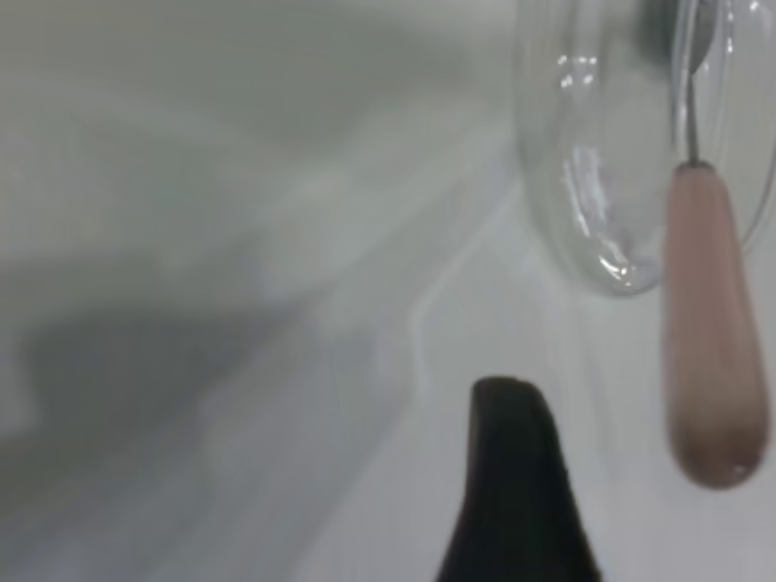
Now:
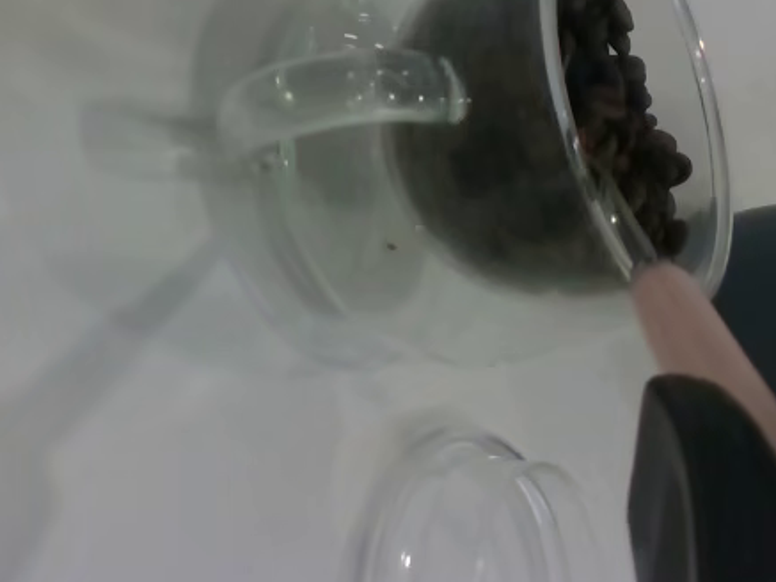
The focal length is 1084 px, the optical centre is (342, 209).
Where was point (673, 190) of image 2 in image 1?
out of view
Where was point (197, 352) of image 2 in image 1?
out of view
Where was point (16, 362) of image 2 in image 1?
out of view
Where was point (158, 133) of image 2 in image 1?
out of view
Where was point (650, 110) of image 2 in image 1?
out of view
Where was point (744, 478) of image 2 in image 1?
on the gripper
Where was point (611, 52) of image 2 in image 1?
out of view
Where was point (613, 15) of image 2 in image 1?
out of view
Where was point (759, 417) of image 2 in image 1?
on the gripper
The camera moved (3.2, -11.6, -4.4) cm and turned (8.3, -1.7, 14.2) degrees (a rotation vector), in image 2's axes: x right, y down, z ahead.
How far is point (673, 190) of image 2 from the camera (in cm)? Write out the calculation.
In image 1: out of view, so can't triangulate
Estimated depth ≈ 25.0 cm
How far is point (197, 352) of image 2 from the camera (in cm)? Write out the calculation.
In image 1: out of view, so can't triangulate
Estimated depth ≈ 22.0 cm
